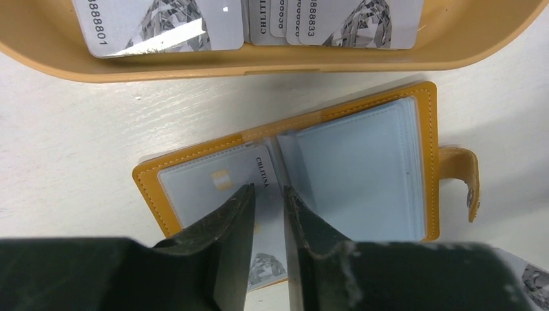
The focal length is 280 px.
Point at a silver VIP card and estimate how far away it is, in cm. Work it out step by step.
Location: (130, 27)
Opposite edges: (81, 28), (242, 28)
Size in the image = 242 - 81 = 161 px
Physical size ≈ 5.5 cm
Depth = focal length * physical size / size in the image = 280 * 5.5 / 161 = 9.6 cm
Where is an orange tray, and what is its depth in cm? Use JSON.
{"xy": [467, 27], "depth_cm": 11.4}
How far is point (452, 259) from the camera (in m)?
0.032
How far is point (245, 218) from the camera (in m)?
0.104
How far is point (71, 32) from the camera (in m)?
0.107
